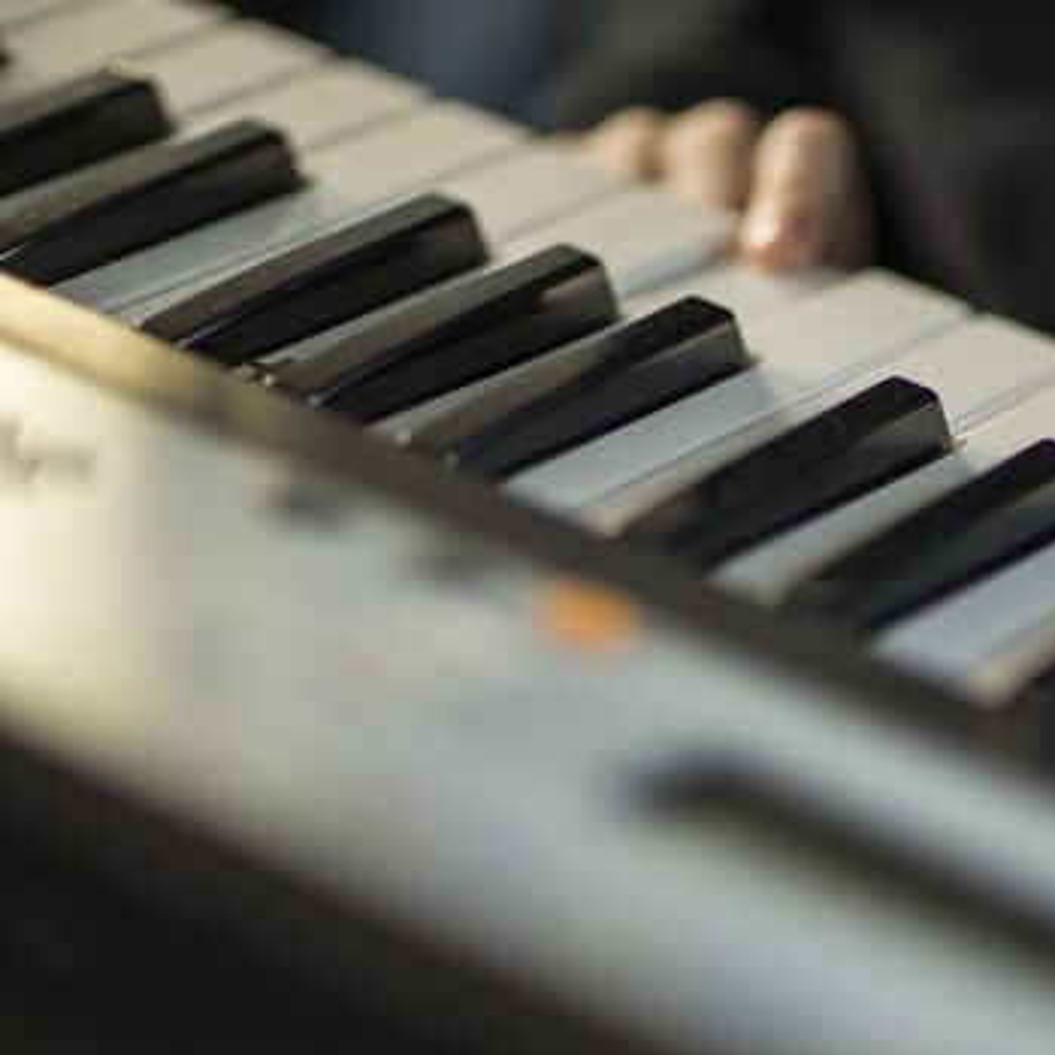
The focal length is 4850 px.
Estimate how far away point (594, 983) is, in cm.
75.8
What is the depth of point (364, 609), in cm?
83.7
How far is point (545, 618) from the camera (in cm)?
83.9
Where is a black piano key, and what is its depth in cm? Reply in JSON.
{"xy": [451, 337], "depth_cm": 99.4}
